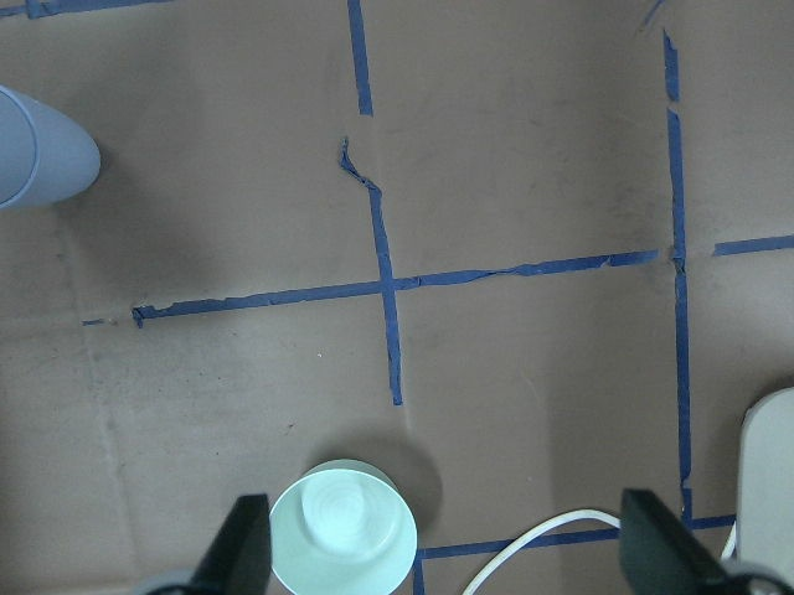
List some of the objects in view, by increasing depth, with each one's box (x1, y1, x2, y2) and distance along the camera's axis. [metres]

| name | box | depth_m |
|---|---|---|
| white plastic object | [0, 86, 100, 208] | 0.358 |
| white plastic object | [737, 389, 794, 584] | 0.483 |
| white plastic object | [270, 460, 417, 595] | 0.494 |
| white plastic object | [463, 508, 620, 595] | 0.497 |
| white plastic object | [721, 522, 737, 562] | 0.504 |

